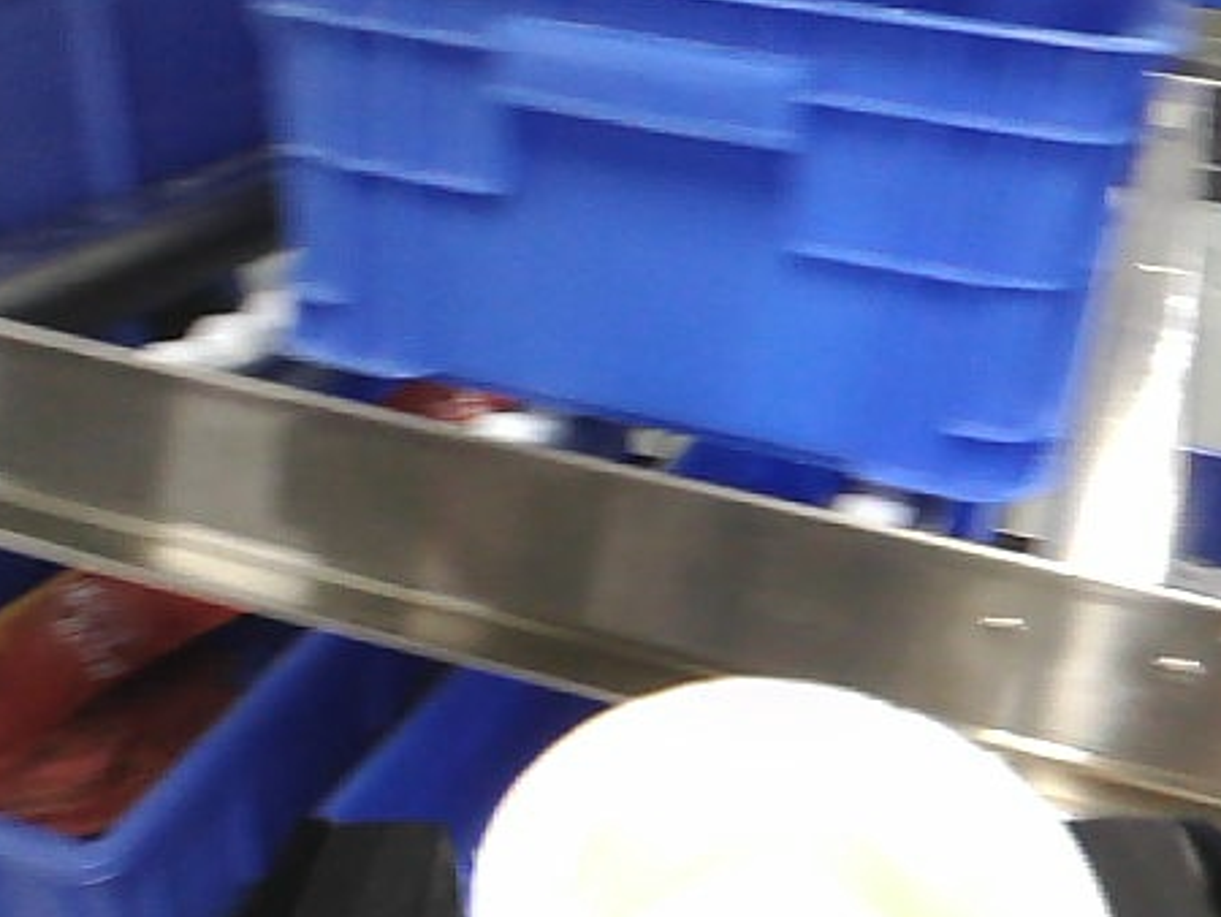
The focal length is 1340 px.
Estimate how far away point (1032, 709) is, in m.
0.452
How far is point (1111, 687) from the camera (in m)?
0.443
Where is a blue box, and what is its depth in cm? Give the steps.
Position in the image: (771, 193)
Opposite edges: (291, 221), (1105, 221)
Apparent size = 1105 − 291 = 814 px
Real size ≈ 29.7 cm
Distance from the camera = focal length × real size / apparent size = 1340 × 29.7 / 814 = 48.9 cm
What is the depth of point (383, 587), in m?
0.505
